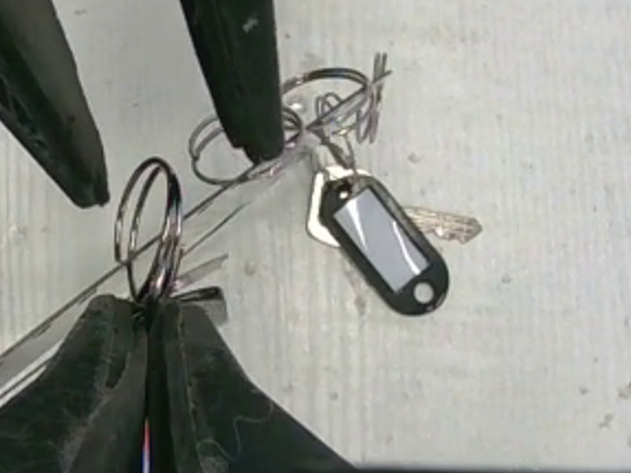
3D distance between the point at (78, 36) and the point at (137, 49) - 0.019 m.
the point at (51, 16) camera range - 0.134 m.
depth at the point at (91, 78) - 0.294 m.
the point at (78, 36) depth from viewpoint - 0.295 m.
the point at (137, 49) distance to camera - 0.298 m.
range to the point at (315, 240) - 0.298 m.
